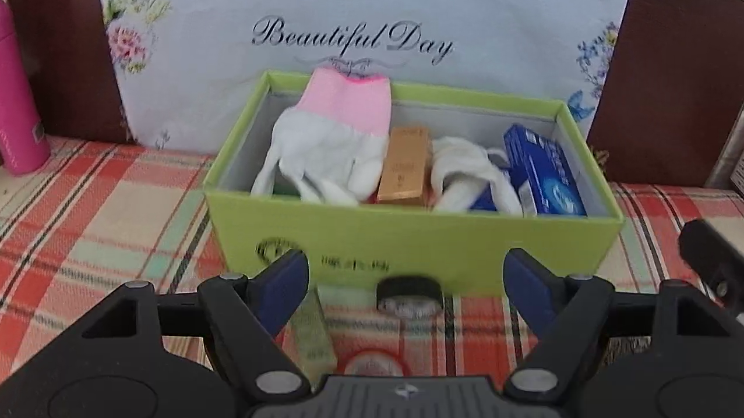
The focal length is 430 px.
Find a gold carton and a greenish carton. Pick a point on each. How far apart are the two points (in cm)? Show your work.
Gold carton: pixel (405, 167), depth ~ 31.7 cm
Greenish carton: pixel (310, 336), depth ~ 25.0 cm
Difference in the image plane ~ 12.0 cm
Depth difference = 31.7 - 25.0 = 6.7 cm
Straight-line distance = sqrt(difference in the image plane**2 + depth difference**2) = sqrt(12.0**2 + 6.7**2) = 13.7 cm
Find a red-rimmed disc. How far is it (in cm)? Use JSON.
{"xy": [373, 365], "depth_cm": 24.4}
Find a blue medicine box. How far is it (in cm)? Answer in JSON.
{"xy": [545, 173], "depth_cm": 32.9}
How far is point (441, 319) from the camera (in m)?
0.29
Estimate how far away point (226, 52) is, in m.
0.36
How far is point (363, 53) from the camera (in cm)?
37.0
